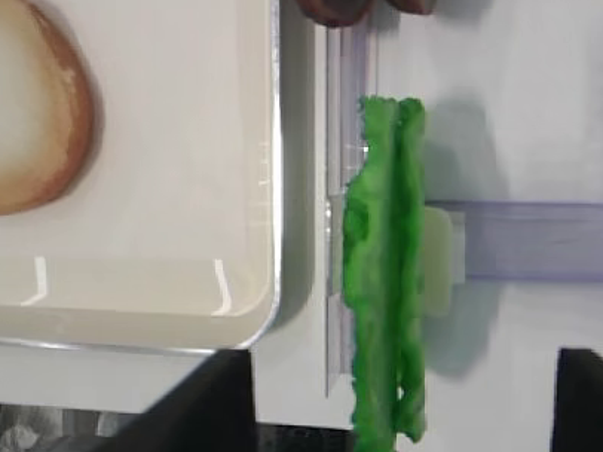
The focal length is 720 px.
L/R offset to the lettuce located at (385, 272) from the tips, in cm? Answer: left 0.5 cm
